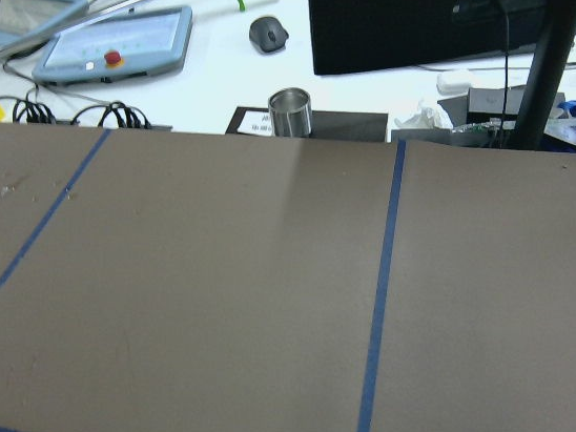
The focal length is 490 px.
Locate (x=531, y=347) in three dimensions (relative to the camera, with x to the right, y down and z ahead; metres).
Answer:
(0.207, 0.112, 0.406)

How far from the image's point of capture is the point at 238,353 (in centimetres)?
43.5

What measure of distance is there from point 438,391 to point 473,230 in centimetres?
17.6

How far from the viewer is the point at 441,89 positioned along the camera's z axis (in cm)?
80.5

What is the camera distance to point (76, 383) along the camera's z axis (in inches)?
17.18

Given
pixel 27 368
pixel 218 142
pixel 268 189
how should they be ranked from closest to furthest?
1. pixel 27 368
2. pixel 268 189
3. pixel 218 142

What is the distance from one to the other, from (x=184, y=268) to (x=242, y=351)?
11.7 centimetres

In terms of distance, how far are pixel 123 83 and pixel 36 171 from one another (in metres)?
0.358

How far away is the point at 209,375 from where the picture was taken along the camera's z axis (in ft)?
1.395

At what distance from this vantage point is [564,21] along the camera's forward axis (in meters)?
0.521

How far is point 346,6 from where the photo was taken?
0.565m

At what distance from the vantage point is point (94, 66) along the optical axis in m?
0.933

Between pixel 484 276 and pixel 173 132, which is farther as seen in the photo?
pixel 173 132

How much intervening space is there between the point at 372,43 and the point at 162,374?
450 mm

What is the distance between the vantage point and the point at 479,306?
0.437m

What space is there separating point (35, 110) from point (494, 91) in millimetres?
765

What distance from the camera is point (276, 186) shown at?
1.860ft

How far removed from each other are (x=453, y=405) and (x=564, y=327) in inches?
4.91

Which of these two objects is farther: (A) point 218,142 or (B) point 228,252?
(A) point 218,142

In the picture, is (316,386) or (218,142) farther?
(218,142)

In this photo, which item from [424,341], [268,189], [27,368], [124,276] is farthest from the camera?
[268,189]

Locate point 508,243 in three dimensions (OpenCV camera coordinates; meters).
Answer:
(0.219, 0.027, 0.477)

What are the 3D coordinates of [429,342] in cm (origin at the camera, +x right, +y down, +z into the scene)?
(12.4, 11.0, 42.0)
